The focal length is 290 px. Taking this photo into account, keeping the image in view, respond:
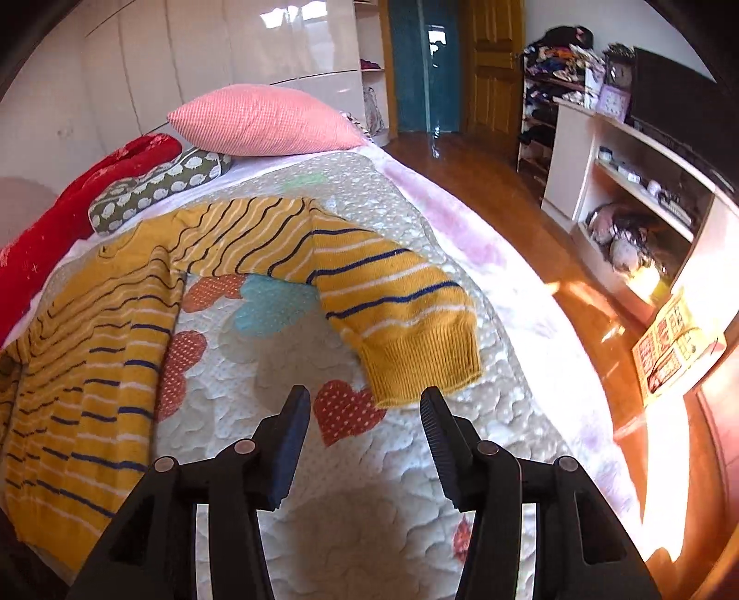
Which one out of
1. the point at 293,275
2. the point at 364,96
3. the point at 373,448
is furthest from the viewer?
the point at 364,96

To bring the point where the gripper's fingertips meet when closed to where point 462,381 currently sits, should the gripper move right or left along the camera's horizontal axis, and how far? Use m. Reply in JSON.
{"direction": "right", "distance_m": 0.057}

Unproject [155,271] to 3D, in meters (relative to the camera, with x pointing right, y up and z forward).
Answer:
(-0.244, 0.054, 0.263)

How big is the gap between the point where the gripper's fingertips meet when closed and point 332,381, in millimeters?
59

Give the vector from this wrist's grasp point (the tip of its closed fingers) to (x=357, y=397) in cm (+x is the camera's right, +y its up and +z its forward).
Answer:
(-0.6, -1.4, 4.5)

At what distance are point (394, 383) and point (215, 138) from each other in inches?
21.77

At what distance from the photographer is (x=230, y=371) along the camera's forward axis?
0.196 meters

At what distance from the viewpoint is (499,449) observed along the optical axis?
72mm

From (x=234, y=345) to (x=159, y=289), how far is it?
131mm

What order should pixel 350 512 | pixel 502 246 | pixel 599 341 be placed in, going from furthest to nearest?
pixel 599 341 > pixel 502 246 > pixel 350 512

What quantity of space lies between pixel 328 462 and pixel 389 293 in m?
0.125

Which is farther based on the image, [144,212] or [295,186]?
[144,212]

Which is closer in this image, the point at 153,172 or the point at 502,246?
the point at 502,246

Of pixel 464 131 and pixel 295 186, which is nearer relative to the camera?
pixel 295 186

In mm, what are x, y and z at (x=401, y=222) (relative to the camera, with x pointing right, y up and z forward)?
(41, 105, 298)

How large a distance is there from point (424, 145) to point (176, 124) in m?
2.428

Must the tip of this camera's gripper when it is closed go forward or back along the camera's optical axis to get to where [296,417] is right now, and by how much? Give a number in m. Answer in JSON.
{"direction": "back", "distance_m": 0.035}

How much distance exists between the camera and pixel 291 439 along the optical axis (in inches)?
3.32

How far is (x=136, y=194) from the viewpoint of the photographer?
477 mm

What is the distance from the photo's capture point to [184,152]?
51.0 centimetres

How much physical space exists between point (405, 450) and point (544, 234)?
4.776 feet

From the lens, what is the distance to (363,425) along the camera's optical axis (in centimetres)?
16.2

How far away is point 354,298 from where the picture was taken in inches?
8.20

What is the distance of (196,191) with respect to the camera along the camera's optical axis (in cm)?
52.2

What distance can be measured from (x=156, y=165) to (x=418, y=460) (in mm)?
1390

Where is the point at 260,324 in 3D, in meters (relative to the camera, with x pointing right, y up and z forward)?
(-0.086, -0.006, 0.223)

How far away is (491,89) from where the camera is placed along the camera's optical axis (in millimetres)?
1710
